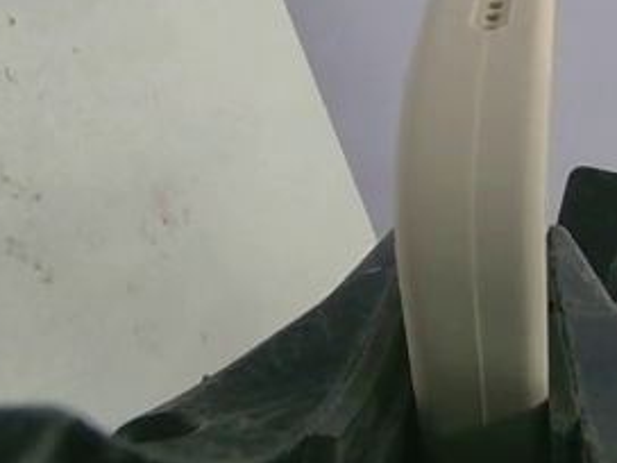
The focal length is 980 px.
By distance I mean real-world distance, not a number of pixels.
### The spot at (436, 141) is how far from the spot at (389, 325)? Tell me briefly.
Close to 0.027 metres.

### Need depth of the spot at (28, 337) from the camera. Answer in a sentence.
That's 0.458 metres.

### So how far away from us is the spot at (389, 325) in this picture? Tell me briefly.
Depth: 0.101 metres.

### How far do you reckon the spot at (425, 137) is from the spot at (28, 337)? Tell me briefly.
Roughly 0.400 metres in a straight line.

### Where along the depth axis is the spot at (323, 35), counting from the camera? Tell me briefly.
Close to 0.824 metres.

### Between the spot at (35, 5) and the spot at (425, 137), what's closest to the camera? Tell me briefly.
The spot at (425, 137), by the look of it.

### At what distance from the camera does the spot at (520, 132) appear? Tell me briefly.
0.079 metres or so.

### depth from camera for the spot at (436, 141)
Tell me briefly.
Close to 0.080 metres.

